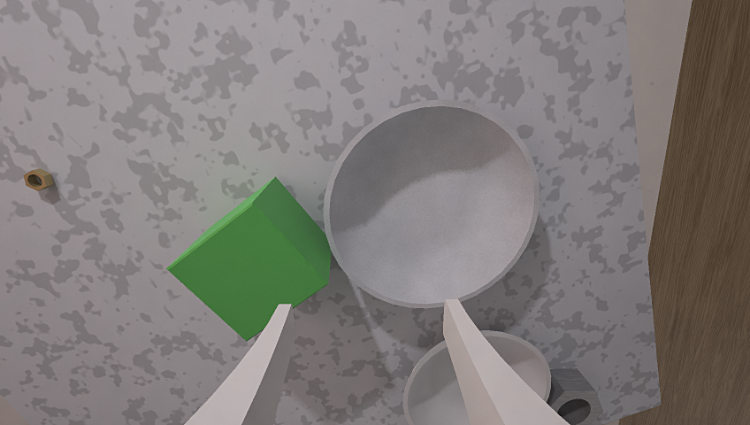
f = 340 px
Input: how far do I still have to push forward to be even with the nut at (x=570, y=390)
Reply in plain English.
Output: The fingertips would come level with the nut at (x=570, y=390) after a forward move of 6.9cm.
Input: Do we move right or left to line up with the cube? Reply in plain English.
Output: Measured against the claw, the cube lies left.
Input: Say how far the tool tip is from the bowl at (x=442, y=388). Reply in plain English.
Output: Distance from the claw tips to the bowl at (x=442, y=388) is estimated at 15.3cm.
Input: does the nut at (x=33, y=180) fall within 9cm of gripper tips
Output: Nope
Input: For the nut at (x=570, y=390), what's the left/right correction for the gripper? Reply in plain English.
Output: Compared with the fingertips, the nut at (x=570, y=390) sits off to the side by 13.7cm to the right.
